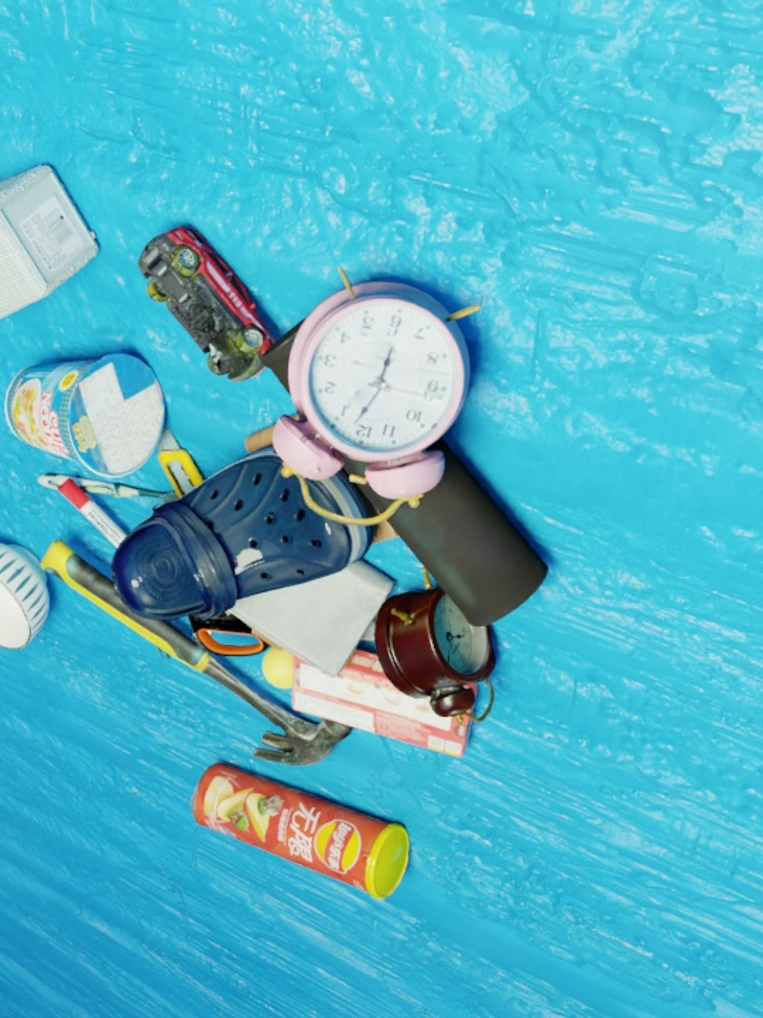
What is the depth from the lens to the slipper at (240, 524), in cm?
98.8
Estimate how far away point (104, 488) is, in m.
1.154
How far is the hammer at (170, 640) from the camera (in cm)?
121.9
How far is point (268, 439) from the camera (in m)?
0.969
